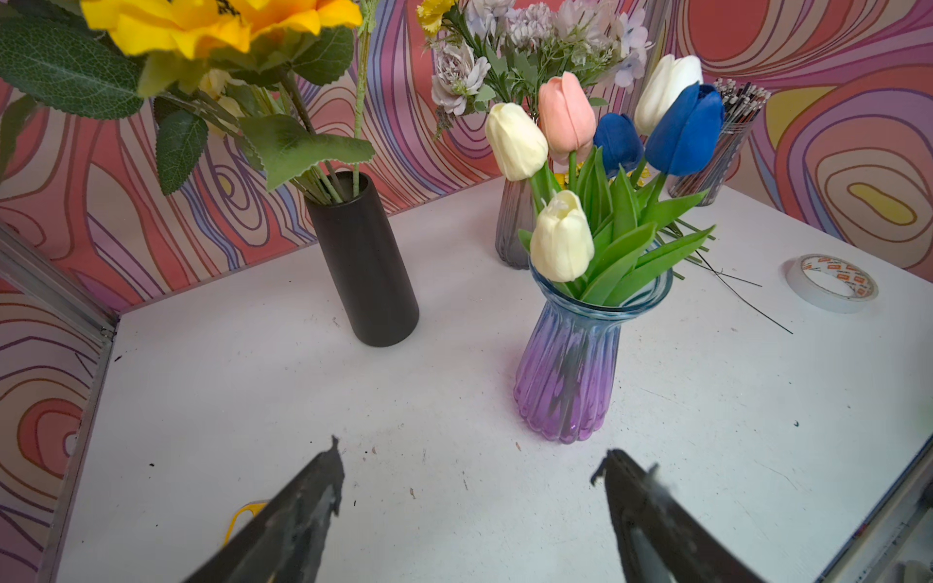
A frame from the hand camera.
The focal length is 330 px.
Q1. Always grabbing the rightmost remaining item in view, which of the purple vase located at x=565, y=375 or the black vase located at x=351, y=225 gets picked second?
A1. The black vase

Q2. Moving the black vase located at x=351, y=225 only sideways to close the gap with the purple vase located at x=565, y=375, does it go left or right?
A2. Right

